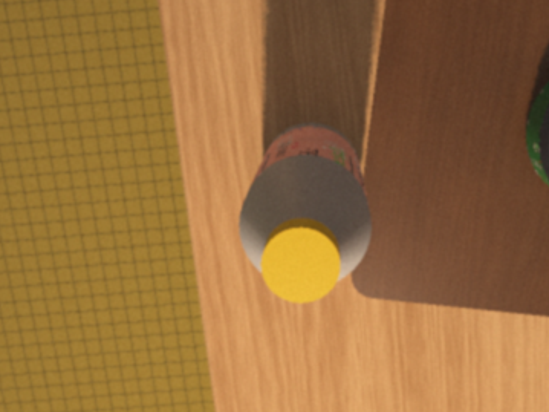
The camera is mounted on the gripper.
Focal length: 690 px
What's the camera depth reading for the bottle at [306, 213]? 0.278 m
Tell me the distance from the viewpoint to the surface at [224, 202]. 0.429 m
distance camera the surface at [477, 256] 0.424 m
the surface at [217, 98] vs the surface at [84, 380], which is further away The surface at [84, 380]
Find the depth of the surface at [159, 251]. 1.387 m
